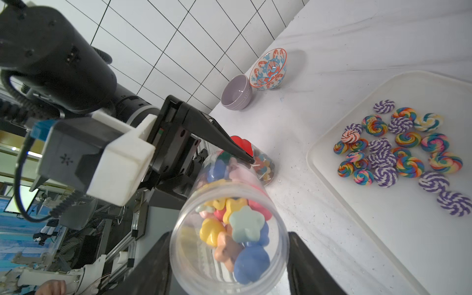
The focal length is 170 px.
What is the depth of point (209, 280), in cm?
8.7
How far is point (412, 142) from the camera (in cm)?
23.9
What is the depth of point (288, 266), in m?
0.089
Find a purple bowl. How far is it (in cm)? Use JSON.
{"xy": [240, 99], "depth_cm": 50.2}
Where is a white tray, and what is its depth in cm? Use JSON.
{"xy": [423, 238], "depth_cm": 20.4}
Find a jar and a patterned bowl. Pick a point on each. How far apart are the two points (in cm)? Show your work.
Jar: at (228, 249), depth: about 8.8 cm
Patterned bowl: at (268, 73), depth: about 52.2 cm
Offset in the image plane: about 29.7 cm
Depth offset = 52.2 - 8.8 = 43.4 cm
Total distance = sqrt(offset in the image plane^2 + depth offset^2) = sqrt(29.7^2 + 43.4^2) = 52.6 cm
